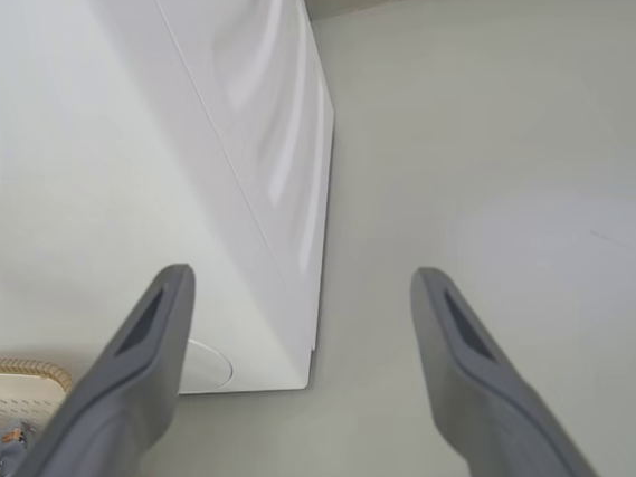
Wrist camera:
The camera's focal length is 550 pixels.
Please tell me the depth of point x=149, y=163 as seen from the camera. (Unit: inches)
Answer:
10.4 inches.
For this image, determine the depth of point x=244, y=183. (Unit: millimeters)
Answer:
354 millimeters.
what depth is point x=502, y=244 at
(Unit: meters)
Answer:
0.522 meters.
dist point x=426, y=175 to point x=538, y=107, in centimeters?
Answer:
15.4 centimeters.
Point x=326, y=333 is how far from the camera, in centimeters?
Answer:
50.6 centimeters.
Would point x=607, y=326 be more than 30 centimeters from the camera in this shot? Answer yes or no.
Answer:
Yes.
